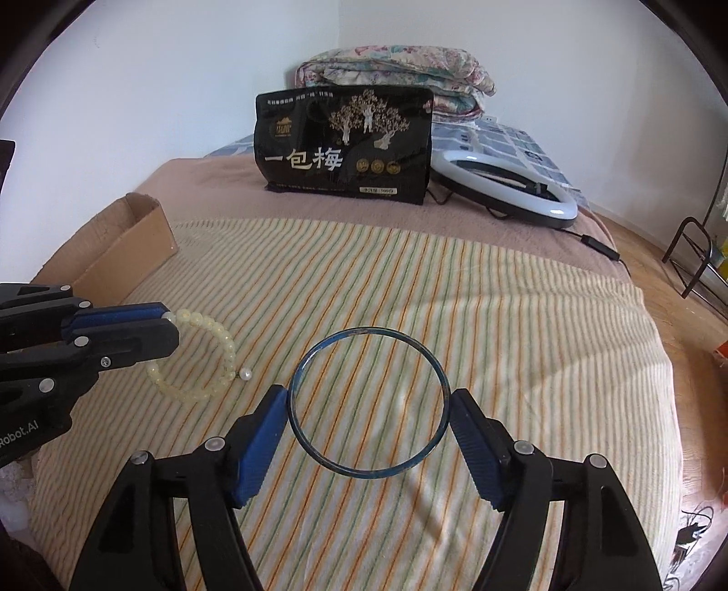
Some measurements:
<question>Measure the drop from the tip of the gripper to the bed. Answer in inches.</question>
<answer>1.4 inches</answer>
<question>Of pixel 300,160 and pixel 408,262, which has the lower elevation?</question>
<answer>pixel 408,262</answer>
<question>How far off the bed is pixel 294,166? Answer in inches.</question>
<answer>1.4 inches</answer>
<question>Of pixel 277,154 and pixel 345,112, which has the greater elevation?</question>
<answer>pixel 345,112</answer>
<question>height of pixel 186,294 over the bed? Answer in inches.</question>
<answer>0.0 inches</answer>
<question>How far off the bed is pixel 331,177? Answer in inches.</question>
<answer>0.8 inches</answer>
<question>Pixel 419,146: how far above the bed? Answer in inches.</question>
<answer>2.8 inches</answer>
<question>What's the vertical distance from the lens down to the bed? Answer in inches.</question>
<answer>6.2 inches</answer>
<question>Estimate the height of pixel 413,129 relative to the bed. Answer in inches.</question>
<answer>3.5 inches</answer>
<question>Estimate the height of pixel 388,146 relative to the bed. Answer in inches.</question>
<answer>2.6 inches</answer>
